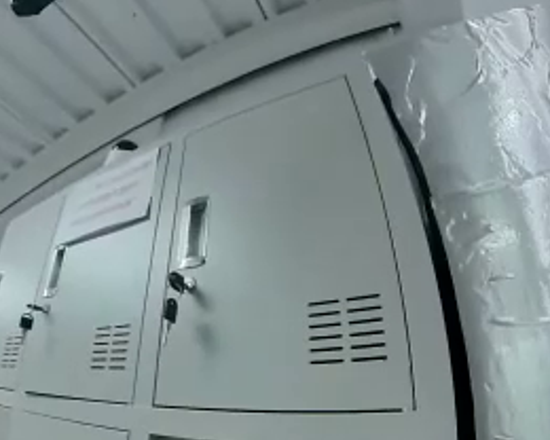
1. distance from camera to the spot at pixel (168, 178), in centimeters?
47.5
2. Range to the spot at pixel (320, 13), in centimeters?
124.3
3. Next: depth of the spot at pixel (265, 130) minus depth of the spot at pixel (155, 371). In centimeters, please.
14.2
